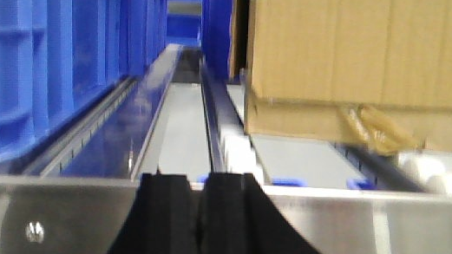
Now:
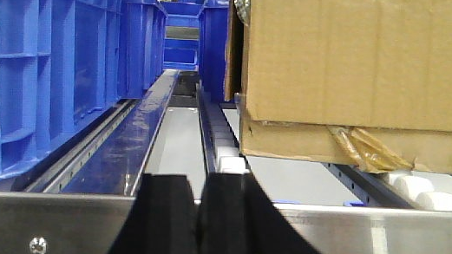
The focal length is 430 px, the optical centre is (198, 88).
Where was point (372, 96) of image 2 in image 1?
[384, 72]
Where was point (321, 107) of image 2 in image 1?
[330, 83]
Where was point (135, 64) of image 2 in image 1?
[137, 39]
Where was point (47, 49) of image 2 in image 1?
[42, 23]
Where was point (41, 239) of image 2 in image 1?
[38, 227]
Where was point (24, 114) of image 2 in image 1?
[20, 92]
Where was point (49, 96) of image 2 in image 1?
[47, 72]
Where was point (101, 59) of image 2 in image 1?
[102, 34]
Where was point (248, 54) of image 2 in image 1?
[254, 28]
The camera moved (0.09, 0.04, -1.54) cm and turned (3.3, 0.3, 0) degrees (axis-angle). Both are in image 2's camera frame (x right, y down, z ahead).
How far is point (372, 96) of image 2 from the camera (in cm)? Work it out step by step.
Match in image 1: (384, 72)
Lens distortion: small
With the camera's turn undone = (384, 72) rotated by (-3.3, -0.3, 0) degrees = (381, 97)
Disparity in x = 381 - 372 = 9 px, too small to triangulate
Depth by eye ≈ 38.2 cm
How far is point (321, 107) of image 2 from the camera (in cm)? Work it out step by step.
Match in image 1: (330, 83)
Lens distortion: small
With the camera's turn undone = (330, 83) rotated by (-3.3, -0.3, 0) degrees = (328, 108)
Disparity in x = 328 - 321 = 7 px, too small to triangulate
Depth by eye ≈ 38.6 cm
